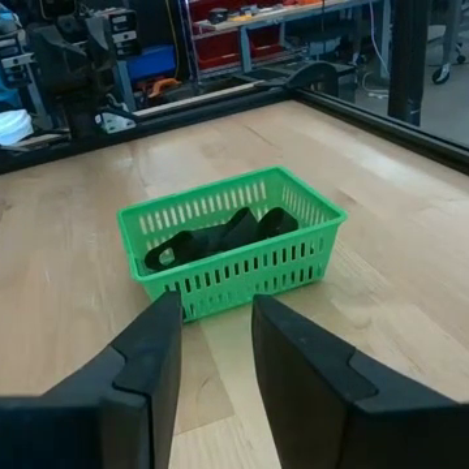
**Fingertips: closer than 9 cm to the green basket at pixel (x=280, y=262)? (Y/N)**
N

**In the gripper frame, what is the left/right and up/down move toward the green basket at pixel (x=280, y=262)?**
right by 5.9 cm and down by 6.4 cm

